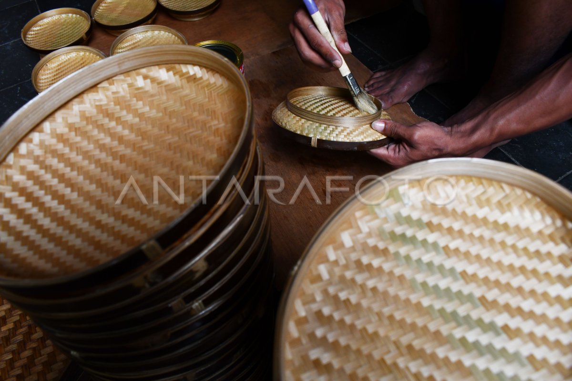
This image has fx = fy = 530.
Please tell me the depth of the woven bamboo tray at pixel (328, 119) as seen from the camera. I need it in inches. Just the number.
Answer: 34.4
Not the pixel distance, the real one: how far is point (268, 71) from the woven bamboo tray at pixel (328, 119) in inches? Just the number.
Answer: 15.1
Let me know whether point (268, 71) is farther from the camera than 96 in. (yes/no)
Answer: No
